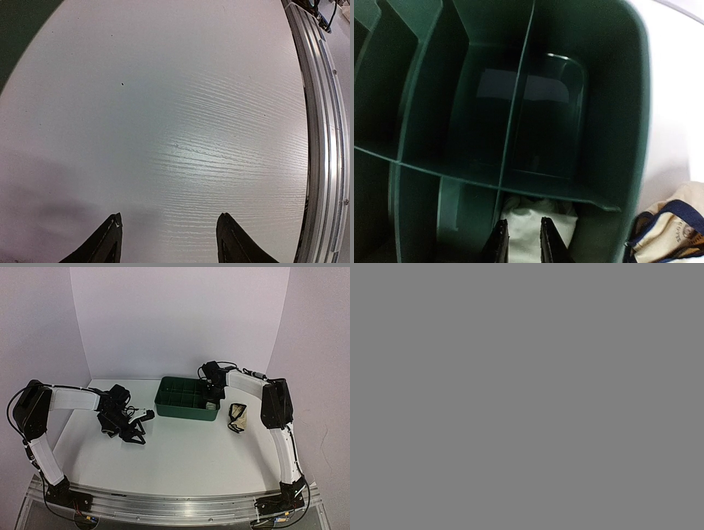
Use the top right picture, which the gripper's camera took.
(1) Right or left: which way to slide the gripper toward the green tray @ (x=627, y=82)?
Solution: right
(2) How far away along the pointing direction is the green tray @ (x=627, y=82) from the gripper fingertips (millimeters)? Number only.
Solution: 36
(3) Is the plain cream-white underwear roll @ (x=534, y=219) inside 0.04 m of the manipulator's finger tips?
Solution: Yep.
